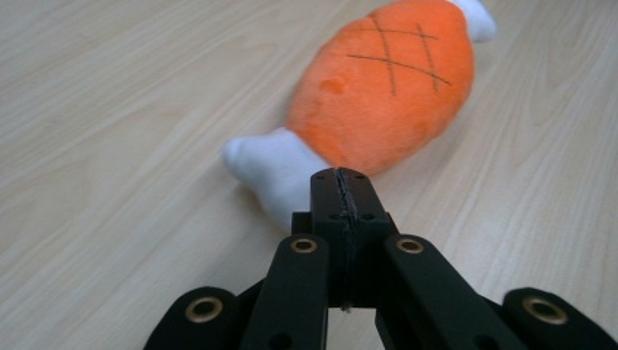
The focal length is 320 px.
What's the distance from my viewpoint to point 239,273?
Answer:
Maybe 14.3cm.
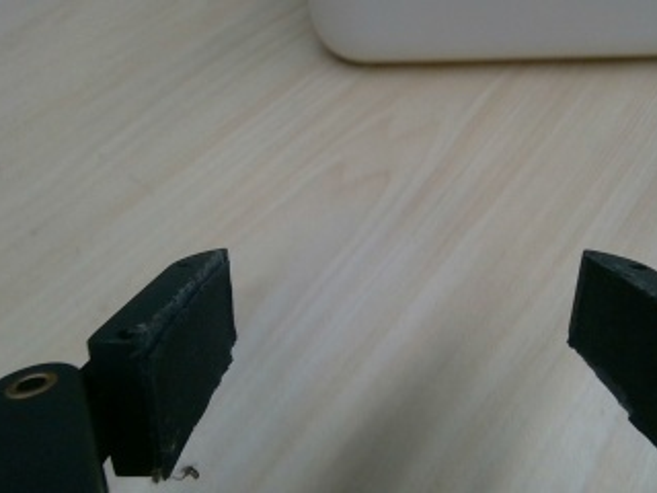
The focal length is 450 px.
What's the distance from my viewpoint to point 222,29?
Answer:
Maybe 28.5cm.
